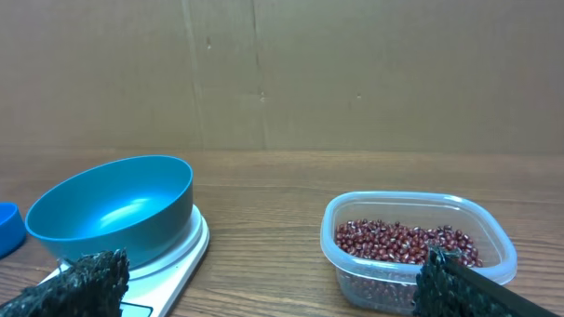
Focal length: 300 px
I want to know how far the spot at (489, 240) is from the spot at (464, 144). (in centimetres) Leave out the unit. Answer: 34.7
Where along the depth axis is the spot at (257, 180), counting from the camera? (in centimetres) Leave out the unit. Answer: 53.8
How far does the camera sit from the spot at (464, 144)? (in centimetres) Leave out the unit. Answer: 57.2
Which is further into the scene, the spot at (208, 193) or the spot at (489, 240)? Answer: spot at (208, 193)
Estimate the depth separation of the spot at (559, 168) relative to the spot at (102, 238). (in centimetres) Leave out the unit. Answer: 24.2
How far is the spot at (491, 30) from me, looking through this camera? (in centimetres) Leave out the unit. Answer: 49.1
